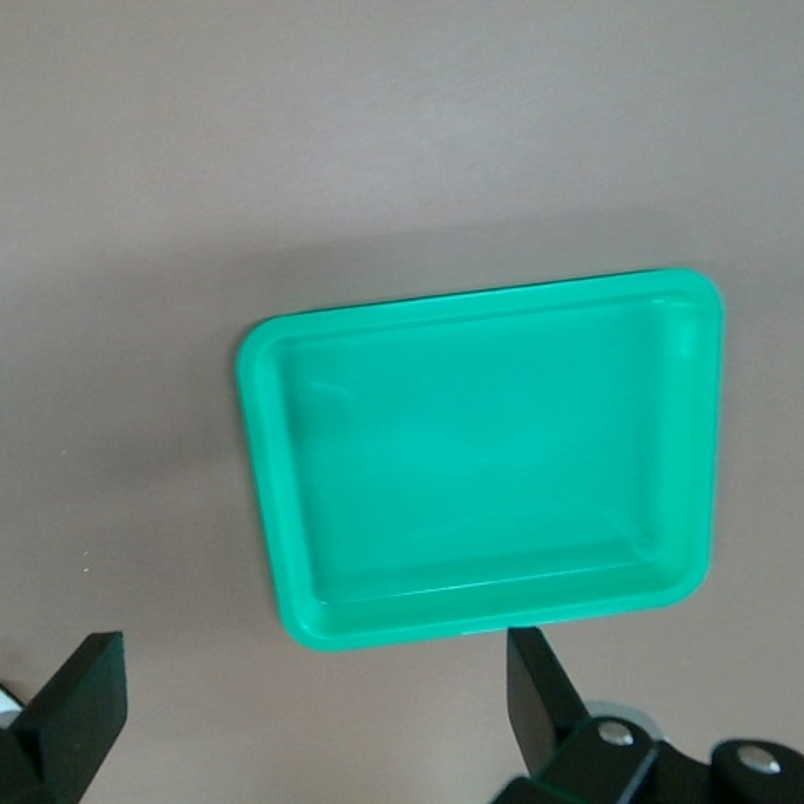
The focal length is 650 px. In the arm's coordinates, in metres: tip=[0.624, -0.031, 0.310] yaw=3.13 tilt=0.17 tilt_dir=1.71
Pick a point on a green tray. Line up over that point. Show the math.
Green tray: at (491, 459)
Spot straight below the gripper: (326, 365)
Error right in the image ≈ 0.122 m
Error up in the image ≈ -0.077 m
Image right, in the arm's axes = (cos(yaw), sin(yaw)) = (cos(3.13), sin(3.13)) = (-1.000, 0.012)
Image up, in the arm's axes = (-sin(yaw), cos(yaw)) = (-0.012, -1.000)
Move = error right × image right + error up × image up = 0.122 × (-1.000, 0.012) + (-0.077) × (-0.012, -1.000) = (-0.121, 0.078) m
Goal = tip + move = (0.624, -0.031) + (-0.121, 0.078) = (0.503, 0.047) m
Length of the move = √((-0.121)² + 0.078²) = 0.144 m
Lined up before the move (within 0.02 m)? 0.144 ≥ 0.02, so no
